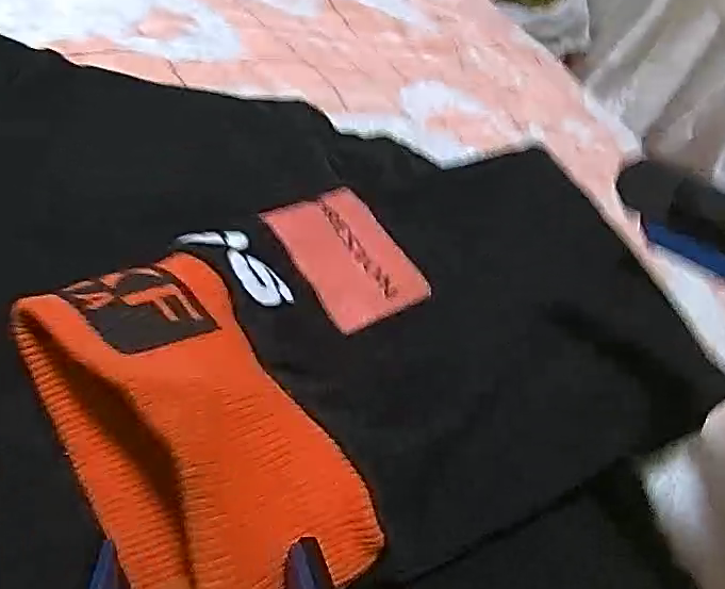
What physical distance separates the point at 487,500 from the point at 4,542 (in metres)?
0.122

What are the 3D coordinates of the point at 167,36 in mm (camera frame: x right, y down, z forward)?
(-81, -120, 272)

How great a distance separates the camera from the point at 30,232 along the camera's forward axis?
146mm

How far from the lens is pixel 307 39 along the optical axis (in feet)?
1.112

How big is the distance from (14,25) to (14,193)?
128 mm

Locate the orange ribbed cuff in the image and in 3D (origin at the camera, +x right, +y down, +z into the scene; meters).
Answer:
(196,441), at (-0.031, 0.027, 0.117)

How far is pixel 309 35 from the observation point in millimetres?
344

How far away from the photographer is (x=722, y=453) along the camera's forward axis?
0.285 m

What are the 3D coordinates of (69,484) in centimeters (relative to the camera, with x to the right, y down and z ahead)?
(-5.6, 3.7, 11.4)

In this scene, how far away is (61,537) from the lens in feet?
0.351

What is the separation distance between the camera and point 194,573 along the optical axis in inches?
4.32

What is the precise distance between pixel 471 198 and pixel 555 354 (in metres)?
0.079

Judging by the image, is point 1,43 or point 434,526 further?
point 1,43

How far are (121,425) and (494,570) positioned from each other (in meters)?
0.104

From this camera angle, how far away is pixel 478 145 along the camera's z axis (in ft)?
1.163

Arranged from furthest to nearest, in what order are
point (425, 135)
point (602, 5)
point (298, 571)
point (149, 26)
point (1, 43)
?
point (602, 5) > point (425, 135) > point (149, 26) > point (1, 43) > point (298, 571)

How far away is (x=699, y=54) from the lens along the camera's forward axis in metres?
1.339

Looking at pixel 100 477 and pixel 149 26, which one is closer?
pixel 100 477
